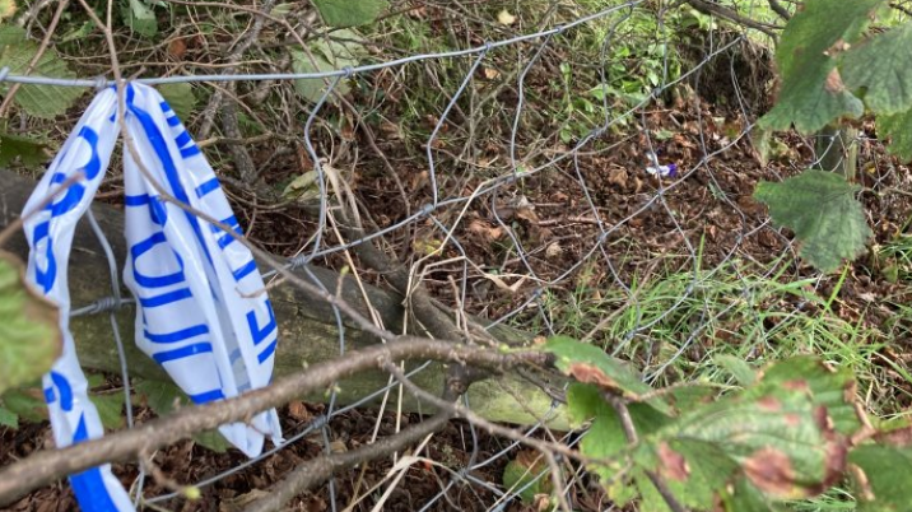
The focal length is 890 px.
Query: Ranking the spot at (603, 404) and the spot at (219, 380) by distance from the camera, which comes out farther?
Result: The spot at (219, 380).
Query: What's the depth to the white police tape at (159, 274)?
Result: About 26.7 in.
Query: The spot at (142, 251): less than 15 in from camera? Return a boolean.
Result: False
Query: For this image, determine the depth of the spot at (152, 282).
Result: About 26.6 in.
